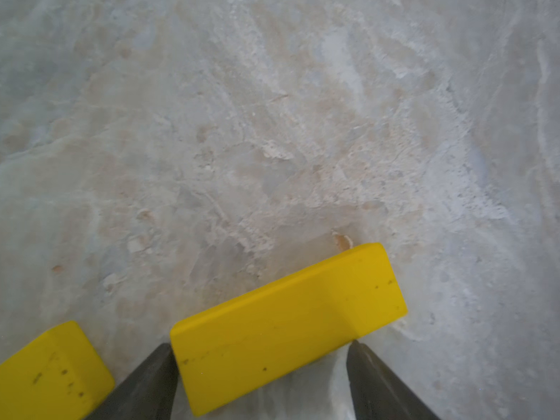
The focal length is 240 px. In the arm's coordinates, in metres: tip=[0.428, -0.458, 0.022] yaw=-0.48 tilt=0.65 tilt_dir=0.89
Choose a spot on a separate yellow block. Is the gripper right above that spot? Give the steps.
Separate yellow block: at (287, 325)
Going straight down, the gripper lands at: (265, 352)
Error right in the image ≈ 0.007 m
Error up in the image ≈ 0.012 m
Image right, in the arm's axes = (cos(yaw), sin(yaw)) = (cos(-0.48), sin(-0.48)) = (0.887, -0.462)
Image up, in the arm's axes = (-sin(yaw), cos(yaw)) = (0.462, 0.887)
Move = error right × image right + error up × image up = 0.007 × (0.887, -0.462) + 0.012 × (0.462, 0.887) = (0.012, 0.007) m
New position = tip + move = (0.428, -0.458) + (0.012, 0.007) = (0.440, -0.451) m
Length of the move = √(0.012² + 0.007²) = 0.014 m
Lined up (within 0.02 m)? 0.014 < 0.02, so yes
